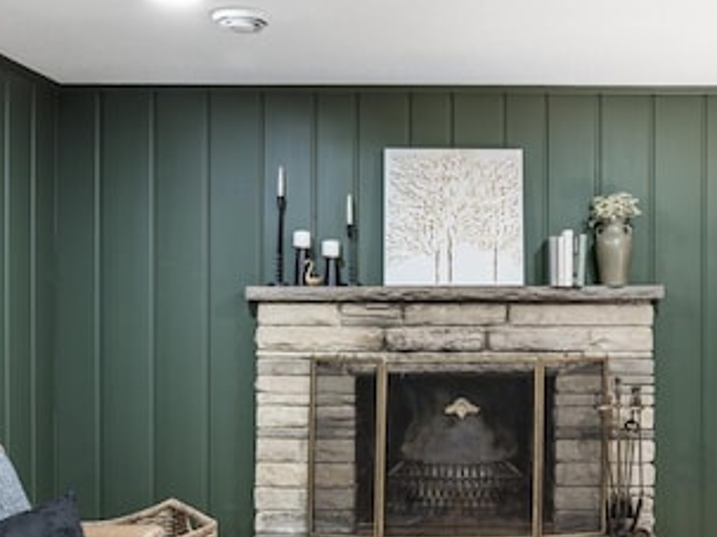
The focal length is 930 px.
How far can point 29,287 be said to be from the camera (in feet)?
14.6

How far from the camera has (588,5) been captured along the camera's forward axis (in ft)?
10.6

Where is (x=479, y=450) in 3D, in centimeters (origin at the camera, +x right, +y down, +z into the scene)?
(57, 86, 432)

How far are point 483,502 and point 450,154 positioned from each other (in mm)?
1672

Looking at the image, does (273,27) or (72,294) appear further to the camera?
(72,294)

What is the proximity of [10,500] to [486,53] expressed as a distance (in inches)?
98.2

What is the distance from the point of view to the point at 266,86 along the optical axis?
4.61 meters

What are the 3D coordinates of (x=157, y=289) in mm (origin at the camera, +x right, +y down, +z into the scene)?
(-965, 108, 4660)

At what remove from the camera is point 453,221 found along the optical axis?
4.48 m

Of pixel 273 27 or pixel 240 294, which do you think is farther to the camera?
pixel 240 294

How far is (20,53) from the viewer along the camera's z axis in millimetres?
4134

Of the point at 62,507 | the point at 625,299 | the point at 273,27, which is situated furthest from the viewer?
the point at 625,299

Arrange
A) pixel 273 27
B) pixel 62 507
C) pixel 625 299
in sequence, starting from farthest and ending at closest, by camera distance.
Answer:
pixel 625 299 → pixel 273 27 → pixel 62 507

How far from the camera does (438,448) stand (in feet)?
14.2

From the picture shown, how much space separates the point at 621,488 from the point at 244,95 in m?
2.63

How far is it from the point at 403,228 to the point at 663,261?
50.7 inches

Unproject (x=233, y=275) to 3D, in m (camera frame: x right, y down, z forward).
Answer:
(-0.60, 0.04, 4.63)

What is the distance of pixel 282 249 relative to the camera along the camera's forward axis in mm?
4567

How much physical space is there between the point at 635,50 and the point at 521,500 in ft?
6.84

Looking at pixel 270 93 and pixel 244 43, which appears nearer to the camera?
pixel 244 43

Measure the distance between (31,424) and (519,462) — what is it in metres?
2.28

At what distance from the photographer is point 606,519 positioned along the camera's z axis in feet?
13.9

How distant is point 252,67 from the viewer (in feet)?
13.9
